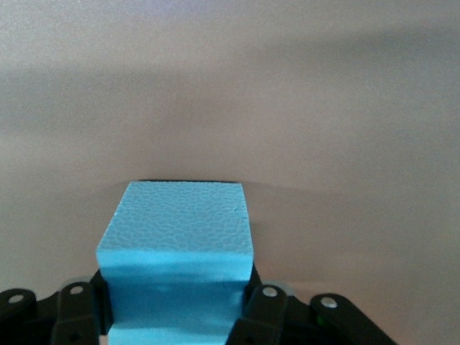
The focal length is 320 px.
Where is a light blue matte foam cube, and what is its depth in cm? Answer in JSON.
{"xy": [174, 253], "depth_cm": 11.2}
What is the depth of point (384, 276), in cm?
18.6
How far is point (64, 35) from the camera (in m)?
0.14
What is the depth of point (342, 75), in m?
0.14
